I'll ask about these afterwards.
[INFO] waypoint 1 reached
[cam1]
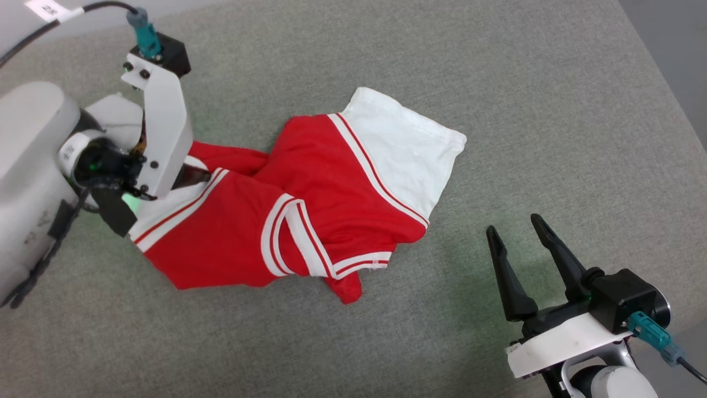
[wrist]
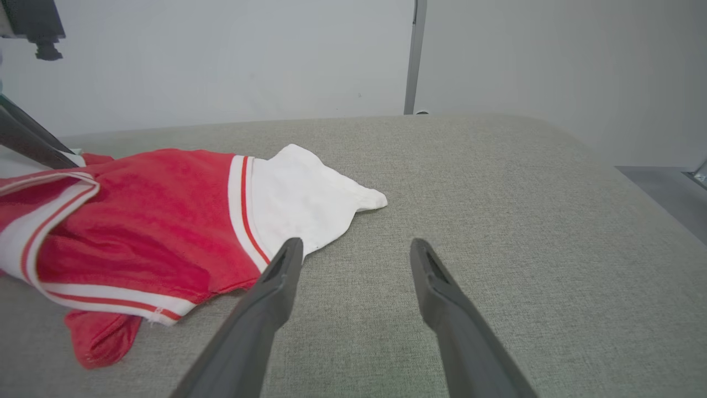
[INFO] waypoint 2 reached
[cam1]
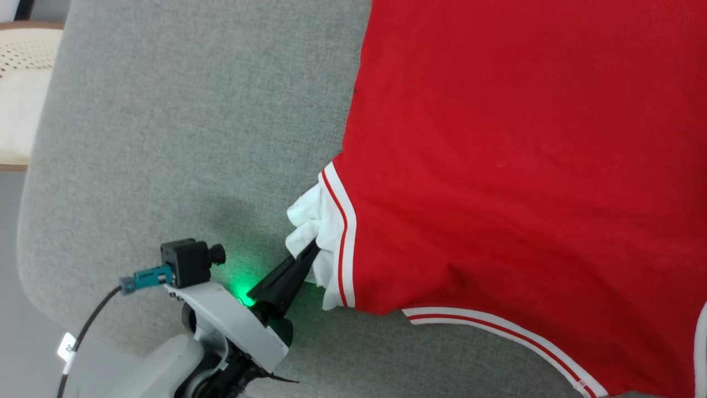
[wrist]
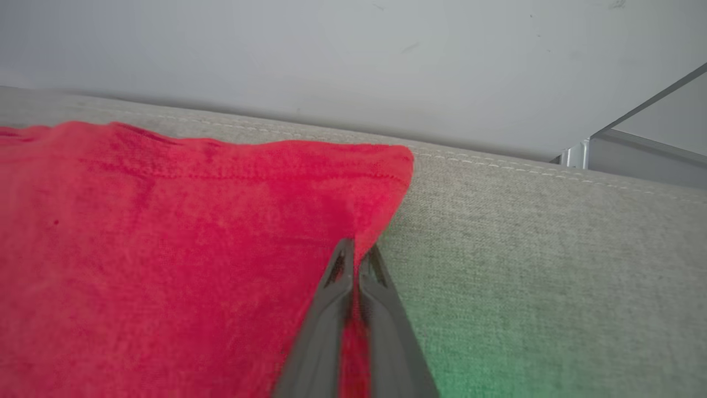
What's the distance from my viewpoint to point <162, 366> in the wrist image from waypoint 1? 159 millimeters, roughly.
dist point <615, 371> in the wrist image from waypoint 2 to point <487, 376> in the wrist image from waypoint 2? Roughly 52 millimeters in a straight line.
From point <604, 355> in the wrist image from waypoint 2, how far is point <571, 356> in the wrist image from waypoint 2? Around 14 millimeters, point to point.
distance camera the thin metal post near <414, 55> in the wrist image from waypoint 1 The depth is 574 millimeters.
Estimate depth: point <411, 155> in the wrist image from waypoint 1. About 314 millimeters from the camera.
